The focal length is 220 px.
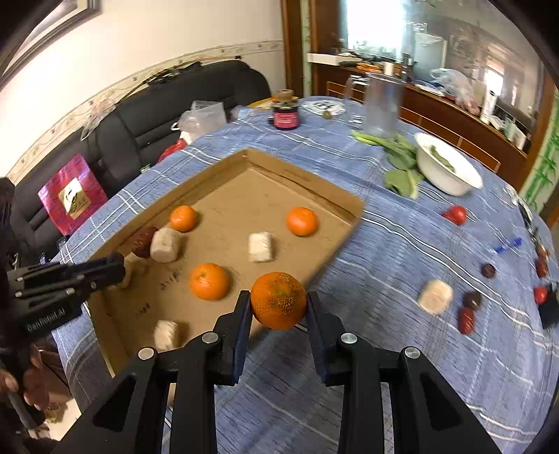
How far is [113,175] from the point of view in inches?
32.02

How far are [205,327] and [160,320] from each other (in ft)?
0.17

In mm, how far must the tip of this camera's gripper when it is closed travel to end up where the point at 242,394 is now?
99

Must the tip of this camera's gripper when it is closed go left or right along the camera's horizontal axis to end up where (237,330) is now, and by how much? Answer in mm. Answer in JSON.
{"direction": "left", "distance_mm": 18}

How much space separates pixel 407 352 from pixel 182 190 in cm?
29.8

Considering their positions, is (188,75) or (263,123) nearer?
(263,123)

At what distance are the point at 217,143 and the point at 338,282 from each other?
346 millimetres

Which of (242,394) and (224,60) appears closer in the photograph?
(242,394)

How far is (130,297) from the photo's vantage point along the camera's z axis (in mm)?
202

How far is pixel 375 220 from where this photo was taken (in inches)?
9.94

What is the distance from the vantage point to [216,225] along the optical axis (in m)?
0.26

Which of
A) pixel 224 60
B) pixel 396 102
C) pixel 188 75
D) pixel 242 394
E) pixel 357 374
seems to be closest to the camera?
pixel 357 374

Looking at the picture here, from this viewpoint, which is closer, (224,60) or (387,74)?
(387,74)

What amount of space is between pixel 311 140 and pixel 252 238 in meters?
0.28

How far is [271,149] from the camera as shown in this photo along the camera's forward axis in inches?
13.41

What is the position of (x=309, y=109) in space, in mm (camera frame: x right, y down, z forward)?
(88, -354, 493)

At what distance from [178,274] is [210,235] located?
61mm

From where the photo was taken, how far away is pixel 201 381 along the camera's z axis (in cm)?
5.5

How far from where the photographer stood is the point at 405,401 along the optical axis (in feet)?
0.15

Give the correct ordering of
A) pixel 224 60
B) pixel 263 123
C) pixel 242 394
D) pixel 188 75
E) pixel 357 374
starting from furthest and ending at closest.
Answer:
pixel 224 60 > pixel 188 75 > pixel 263 123 > pixel 242 394 > pixel 357 374

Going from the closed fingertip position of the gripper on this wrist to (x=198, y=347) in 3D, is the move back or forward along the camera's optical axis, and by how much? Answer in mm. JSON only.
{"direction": "back", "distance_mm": 58}

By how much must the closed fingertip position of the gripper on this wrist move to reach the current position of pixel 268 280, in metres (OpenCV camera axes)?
(-0.005, -0.015, -0.016)

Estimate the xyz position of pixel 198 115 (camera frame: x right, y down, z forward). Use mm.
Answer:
(-300, -483, 684)

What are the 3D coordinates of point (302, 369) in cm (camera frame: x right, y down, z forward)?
(2.2, 10.9, 15.8)

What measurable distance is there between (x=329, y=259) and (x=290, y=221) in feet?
0.20

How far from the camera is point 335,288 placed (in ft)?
0.66

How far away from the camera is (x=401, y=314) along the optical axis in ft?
0.59
